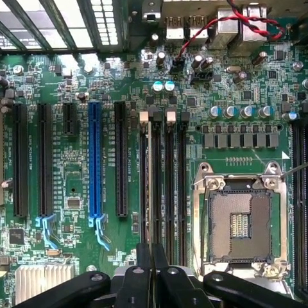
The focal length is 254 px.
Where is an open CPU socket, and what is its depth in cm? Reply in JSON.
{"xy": [241, 221], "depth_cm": 20.4}
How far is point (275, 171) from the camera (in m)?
0.204
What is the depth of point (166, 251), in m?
0.203
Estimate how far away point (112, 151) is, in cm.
20.6
